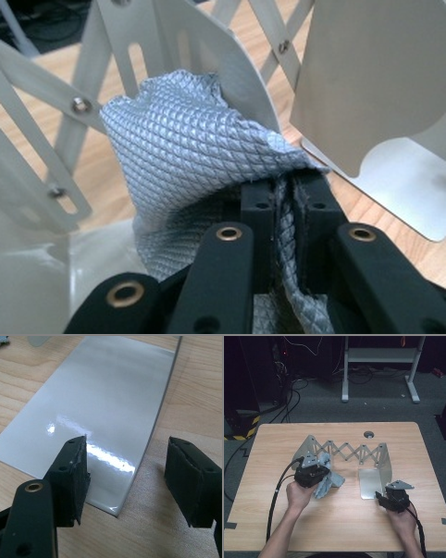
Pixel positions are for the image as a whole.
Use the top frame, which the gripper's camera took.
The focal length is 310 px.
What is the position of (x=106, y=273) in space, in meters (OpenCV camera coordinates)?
(-0.091, 0.084, 0.248)

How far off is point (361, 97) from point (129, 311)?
0.804 feet

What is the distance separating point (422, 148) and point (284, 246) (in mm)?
318

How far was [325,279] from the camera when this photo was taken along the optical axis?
0.08 m

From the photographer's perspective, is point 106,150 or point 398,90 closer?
point 398,90

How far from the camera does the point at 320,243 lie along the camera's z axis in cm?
7.8

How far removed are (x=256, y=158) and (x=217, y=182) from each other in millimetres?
15

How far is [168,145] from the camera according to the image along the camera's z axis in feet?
0.34

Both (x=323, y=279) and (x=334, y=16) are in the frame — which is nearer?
(x=323, y=279)

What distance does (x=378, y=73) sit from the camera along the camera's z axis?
0.22 metres

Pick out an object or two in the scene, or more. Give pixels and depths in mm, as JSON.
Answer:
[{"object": "grey quilted cloth", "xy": [193, 147], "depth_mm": 96}]

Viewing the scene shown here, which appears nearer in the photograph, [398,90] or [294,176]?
[294,176]

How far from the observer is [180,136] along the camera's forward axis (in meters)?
0.10

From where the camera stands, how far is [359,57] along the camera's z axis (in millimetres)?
227

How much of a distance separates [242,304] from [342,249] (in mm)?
28

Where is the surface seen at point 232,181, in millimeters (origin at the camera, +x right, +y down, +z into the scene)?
(3, 4, 96)

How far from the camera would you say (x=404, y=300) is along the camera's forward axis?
51 mm

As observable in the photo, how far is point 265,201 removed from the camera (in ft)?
0.27
